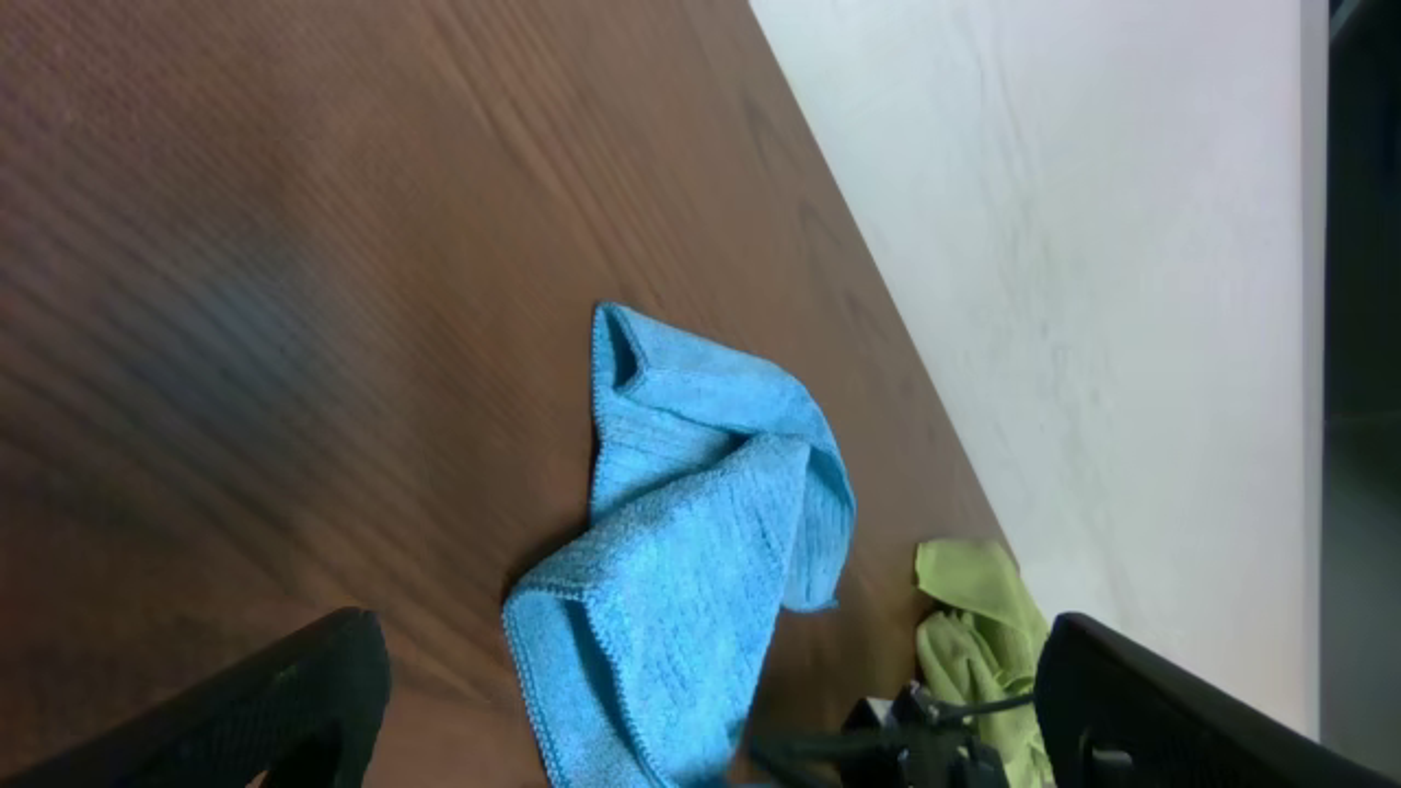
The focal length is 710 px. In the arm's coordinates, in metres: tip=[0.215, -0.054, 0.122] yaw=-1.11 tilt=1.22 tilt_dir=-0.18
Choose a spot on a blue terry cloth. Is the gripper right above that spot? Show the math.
Blue terry cloth: pixel (712, 543)
Where the gripper would land: (193, 660)
Offset right in the picture: about 0.178 m
Offset up in the picture: about 0.055 m
Picture right, in the arm's axes = (cos(yaw), sin(yaw)) = (cos(-1.11), sin(-1.11)) = (0.445, -0.896)
Picture up, in the arm's axes = (-sin(yaw), cos(yaw)) = (0.896, 0.445)
Move = offset right * picture right + offset up * picture up = 0.178 * (0.445, -0.896) + 0.055 * (0.896, 0.445) = (0.128, -0.135) m
New position = tip + move = (0.215, -0.054) + (0.128, -0.135) = (0.343, -0.189) m
Length of the move = sqrt(0.128^2 + (-0.135)^2) = 0.186 m
Lined up (within 0.02 m)? 0.186 >= 0.02, so no
